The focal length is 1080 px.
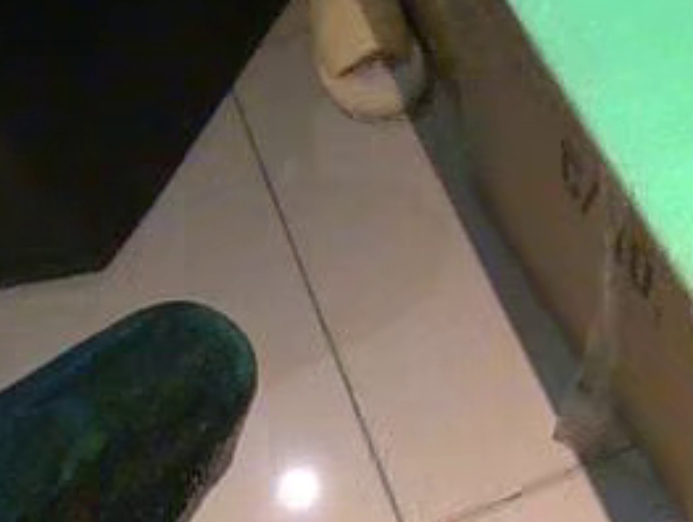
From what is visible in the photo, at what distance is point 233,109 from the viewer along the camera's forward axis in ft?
3.428

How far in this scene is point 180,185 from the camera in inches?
39.82

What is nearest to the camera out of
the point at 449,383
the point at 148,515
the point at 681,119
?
the point at 148,515

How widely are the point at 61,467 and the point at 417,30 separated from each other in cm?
95.5

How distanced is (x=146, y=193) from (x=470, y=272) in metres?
0.305

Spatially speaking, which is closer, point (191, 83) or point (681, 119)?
point (681, 119)

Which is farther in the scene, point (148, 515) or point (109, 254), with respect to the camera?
point (109, 254)

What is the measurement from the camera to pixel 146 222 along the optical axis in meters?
0.998

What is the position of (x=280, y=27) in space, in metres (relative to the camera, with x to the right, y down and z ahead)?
(-0.064, -0.232, 1.086)

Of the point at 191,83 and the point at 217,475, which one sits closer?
the point at 217,475

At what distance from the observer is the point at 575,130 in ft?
1.003

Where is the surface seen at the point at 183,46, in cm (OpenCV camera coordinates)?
(-14.1, -18.6, 95.4)

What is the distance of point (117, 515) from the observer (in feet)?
0.256

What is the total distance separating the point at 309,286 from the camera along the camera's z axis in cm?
93.8

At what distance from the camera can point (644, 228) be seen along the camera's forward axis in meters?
0.282

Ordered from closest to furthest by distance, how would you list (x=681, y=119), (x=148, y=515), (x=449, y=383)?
(x=148, y=515) < (x=681, y=119) < (x=449, y=383)

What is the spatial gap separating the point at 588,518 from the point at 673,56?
56.8cm

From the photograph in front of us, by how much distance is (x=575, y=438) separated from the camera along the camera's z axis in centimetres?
82.9

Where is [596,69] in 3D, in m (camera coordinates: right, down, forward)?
(0.074, -0.055, 0.306)

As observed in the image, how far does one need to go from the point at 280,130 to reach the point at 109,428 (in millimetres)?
955

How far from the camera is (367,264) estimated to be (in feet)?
3.077

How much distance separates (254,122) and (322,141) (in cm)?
7.3

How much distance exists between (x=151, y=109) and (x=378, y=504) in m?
0.395
